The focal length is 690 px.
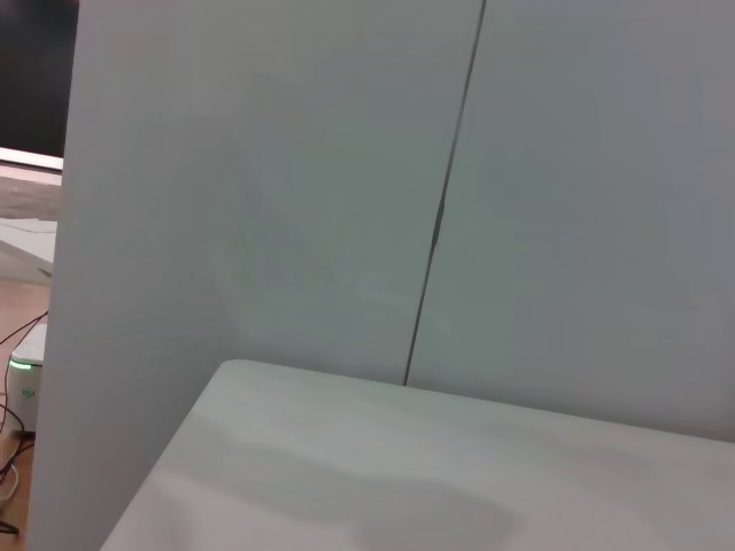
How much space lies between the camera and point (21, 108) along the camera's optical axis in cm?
371.9

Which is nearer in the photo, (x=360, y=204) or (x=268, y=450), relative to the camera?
(x=268, y=450)

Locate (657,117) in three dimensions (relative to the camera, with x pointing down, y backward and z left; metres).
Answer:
(-0.162, -0.711, -0.286)

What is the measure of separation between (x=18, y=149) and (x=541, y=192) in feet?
12.273

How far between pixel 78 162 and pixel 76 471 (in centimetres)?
33.4

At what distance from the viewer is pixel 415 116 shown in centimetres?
69.7

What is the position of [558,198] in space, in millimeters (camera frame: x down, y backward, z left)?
(-83, -724, -191)

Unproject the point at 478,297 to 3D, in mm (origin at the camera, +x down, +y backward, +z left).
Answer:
(22, -744, -110)

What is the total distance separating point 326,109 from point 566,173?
0.254 metres

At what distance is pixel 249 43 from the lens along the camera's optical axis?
67.4 centimetres

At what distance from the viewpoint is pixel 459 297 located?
2.436ft

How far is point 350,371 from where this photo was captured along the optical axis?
2.470 feet

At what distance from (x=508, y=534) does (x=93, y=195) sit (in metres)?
0.504

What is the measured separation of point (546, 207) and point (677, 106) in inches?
6.40

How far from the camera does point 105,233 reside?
0.708 m

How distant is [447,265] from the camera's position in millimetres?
734

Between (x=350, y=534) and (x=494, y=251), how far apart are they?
37.6cm

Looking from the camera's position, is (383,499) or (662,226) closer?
(383,499)

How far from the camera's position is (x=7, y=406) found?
1.639 metres

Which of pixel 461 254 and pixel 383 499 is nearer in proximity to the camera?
pixel 383 499

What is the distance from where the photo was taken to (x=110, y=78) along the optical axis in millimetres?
677
